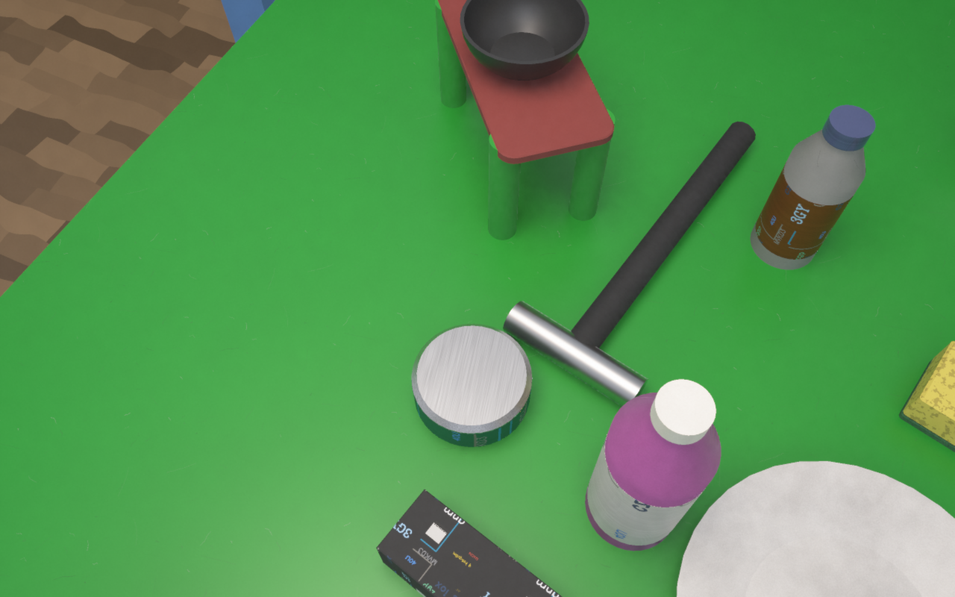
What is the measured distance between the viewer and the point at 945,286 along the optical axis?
2.043ft

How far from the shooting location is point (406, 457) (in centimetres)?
55.1

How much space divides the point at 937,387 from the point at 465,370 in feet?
1.072

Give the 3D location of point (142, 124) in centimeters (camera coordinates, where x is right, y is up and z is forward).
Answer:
(-81.4, 42.3, 189.5)

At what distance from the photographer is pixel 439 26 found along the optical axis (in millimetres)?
650

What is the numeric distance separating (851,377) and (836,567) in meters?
0.145

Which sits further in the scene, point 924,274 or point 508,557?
point 924,274

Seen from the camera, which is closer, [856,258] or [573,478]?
[573,478]

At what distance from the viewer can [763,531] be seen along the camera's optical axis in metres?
0.515

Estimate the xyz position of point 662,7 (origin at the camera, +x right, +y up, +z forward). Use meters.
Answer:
(0.189, 0.297, 0.797)

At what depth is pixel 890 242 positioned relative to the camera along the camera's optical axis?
2.115 feet

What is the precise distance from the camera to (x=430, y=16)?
792 millimetres

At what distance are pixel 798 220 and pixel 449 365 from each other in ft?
0.921

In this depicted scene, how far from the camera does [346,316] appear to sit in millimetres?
611

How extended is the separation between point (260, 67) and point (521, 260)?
1.093 ft

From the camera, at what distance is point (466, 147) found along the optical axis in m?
0.701

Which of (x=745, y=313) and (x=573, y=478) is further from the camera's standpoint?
(x=745, y=313)
